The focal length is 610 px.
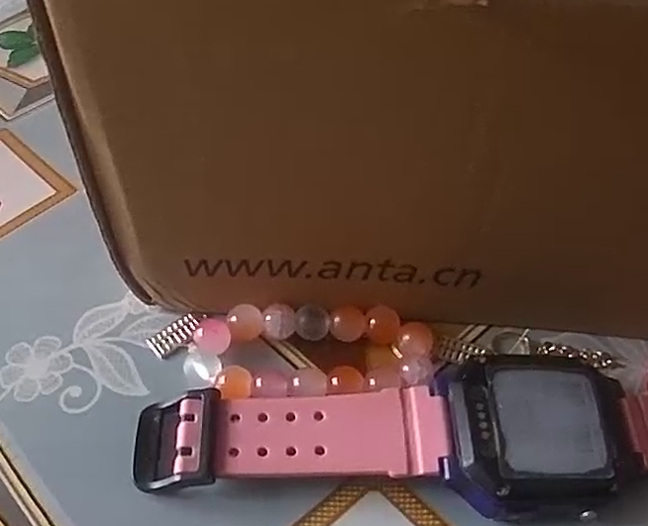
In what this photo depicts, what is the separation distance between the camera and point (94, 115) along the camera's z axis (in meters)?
0.118

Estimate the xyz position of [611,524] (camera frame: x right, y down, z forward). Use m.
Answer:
(0.082, 0.066, 0.143)

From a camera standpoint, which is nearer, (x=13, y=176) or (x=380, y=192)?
(x=380, y=192)

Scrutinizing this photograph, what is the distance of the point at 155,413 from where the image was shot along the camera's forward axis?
0.484 feet

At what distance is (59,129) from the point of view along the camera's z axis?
0.256m

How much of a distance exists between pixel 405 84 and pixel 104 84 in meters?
0.057

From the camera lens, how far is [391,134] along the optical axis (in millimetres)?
123

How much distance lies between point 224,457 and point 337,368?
38 mm

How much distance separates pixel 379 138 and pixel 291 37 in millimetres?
29

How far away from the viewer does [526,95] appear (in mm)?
114

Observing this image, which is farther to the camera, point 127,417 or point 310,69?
point 127,417

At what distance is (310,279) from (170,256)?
0.036 m

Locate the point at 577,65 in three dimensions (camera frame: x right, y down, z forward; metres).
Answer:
(0.048, -0.041, 0.107)

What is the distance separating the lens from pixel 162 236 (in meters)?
0.146

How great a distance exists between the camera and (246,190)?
0.135 meters

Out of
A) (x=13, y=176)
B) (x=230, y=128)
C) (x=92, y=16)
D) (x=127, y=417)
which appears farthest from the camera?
(x=13, y=176)

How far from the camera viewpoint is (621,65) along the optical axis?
10.5 centimetres

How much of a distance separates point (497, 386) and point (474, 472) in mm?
20

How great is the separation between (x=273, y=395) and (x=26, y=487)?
7.4 centimetres

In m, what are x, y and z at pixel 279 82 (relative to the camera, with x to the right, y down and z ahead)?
(-0.007, -0.035, 0.113)

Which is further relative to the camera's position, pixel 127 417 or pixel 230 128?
pixel 127 417

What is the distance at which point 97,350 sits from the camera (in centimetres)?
17.5

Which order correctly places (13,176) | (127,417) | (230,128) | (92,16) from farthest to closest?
(13,176) > (127,417) > (230,128) > (92,16)
